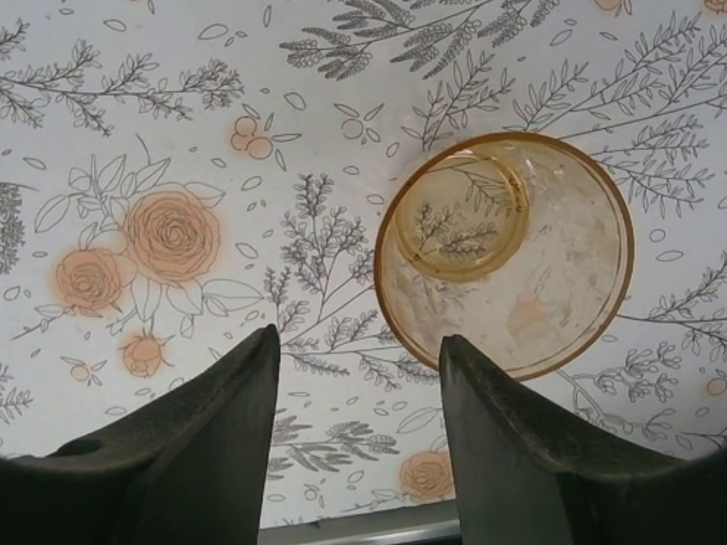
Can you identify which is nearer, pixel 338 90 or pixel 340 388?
pixel 338 90

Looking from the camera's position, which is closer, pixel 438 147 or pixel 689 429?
pixel 438 147

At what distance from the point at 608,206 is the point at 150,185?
0.554 ft

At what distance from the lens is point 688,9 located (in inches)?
8.43

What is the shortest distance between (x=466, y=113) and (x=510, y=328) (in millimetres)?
93

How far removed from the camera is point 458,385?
0.386 feet

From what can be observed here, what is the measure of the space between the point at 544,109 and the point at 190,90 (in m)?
0.14

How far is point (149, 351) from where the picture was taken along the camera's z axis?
251 mm

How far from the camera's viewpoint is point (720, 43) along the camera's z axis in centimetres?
21.8

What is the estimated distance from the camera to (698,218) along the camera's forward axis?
0.781ft

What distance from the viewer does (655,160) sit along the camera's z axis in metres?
0.23

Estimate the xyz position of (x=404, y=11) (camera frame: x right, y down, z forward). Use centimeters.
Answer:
(1.5, -9.7, 21.2)

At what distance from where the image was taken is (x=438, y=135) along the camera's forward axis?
226mm

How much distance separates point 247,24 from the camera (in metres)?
0.21

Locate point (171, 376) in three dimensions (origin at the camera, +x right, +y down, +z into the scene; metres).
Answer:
(-0.085, 0.046, 0.255)

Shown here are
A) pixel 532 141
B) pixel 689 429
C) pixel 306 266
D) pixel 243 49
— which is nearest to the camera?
pixel 532 141

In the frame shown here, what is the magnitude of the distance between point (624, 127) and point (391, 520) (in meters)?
0.21

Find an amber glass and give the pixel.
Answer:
(503, 251)
